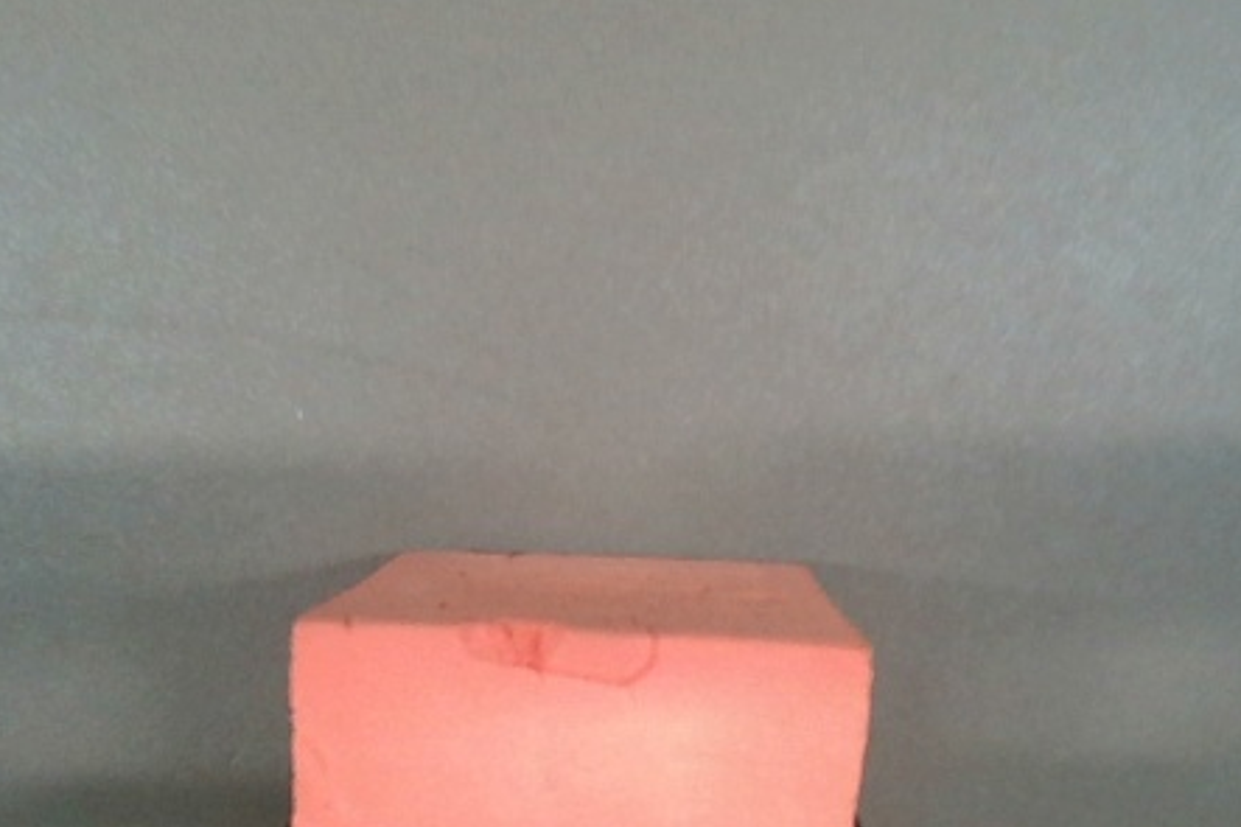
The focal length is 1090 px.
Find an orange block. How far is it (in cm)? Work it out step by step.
Position in the image: (575, 772)
Edges: (295, 824), (853, 824)
Apparent size = 853 − 295 = 558 px
Real size ≈ 6.1 cm
Distance = focal length × real size ÷ apparent size = 1090 × 6.1 ÷ 558 = 11.9 cm
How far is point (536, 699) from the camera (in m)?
0.12
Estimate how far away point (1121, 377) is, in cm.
16.7
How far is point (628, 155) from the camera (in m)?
0.16
